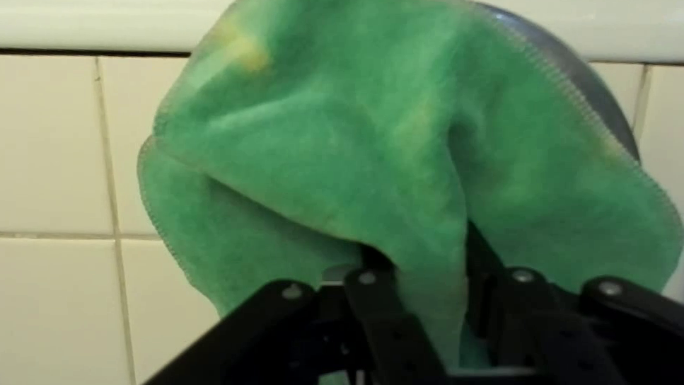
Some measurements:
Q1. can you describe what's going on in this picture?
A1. a black gripper is holding a green cloth with some yellowish stains on it. behind the cloth you can see part of a rounded, shiny metal object. the background is cream tiles with a paler glossy strip along the top.

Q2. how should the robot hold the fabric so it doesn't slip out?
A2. pinch a thick, bunched-up fold of it firmly between the fingers.

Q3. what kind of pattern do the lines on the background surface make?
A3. a grid of square tiles

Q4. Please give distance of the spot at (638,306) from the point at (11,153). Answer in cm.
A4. 24.0

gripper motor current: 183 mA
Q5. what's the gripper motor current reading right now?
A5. 183 mA

